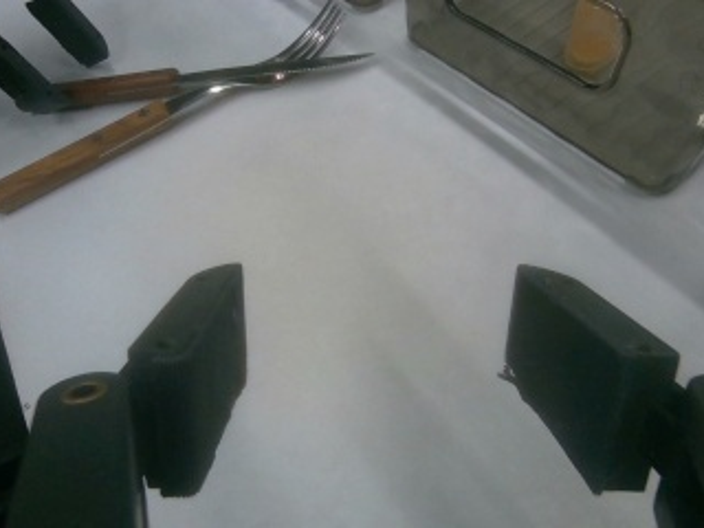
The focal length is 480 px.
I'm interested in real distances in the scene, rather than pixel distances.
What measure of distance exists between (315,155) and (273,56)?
8.1cm

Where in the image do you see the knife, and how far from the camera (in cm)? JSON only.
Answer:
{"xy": [199, 75], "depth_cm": 25.2}

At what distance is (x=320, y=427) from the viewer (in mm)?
163

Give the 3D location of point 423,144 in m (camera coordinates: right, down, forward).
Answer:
(0.032, -0.054, 0.218)

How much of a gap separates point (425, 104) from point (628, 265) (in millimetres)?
114

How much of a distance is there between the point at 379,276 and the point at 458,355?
43mm

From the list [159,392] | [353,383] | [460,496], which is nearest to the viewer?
[159,392]

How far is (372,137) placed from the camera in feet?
0.735

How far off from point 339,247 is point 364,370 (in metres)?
0.053

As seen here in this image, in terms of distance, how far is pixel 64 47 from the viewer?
0.885 feet

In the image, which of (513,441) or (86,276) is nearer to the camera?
(513,441)

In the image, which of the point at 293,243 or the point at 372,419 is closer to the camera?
the point at 372,419

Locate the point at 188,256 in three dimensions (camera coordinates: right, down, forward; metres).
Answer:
(-0.071, -0.003, 0.205)

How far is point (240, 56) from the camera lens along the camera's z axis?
0.269 m

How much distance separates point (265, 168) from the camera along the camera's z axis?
8.83 inches

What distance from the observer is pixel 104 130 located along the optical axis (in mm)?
235

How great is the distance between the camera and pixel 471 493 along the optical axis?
0.147 meters

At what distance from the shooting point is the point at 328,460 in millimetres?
157
